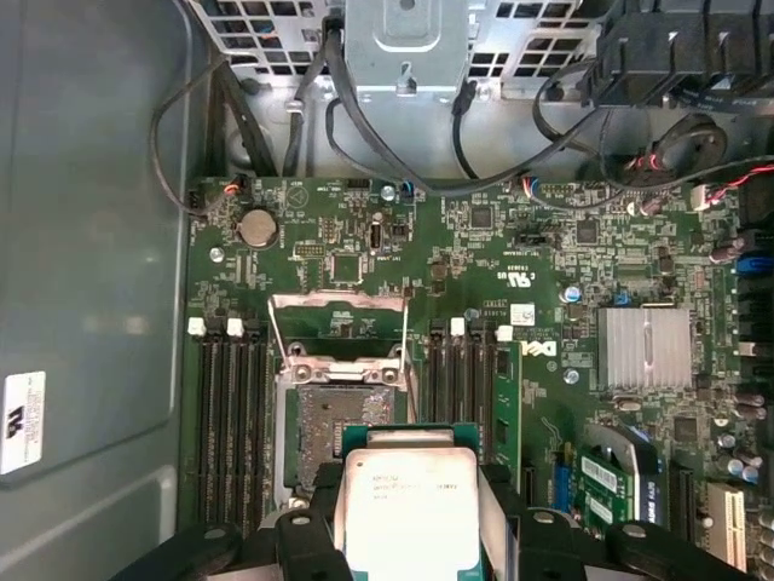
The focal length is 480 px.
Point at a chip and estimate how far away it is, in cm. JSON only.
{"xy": [686, 430], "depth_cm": 25.4}
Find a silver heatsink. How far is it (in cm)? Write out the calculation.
Position in the image: (643, 341)
Endpoints: (599, 349), (691, 349)
Size in the image = 691 - 599 = 92 px
True size ≈ 4.7 cm
Distance from the camera = focal length * true size / size in the image = 480 * 4.7 / 92 = 24.5 cm
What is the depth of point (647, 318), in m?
0.252
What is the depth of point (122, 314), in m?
0.209
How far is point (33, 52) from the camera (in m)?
0.151
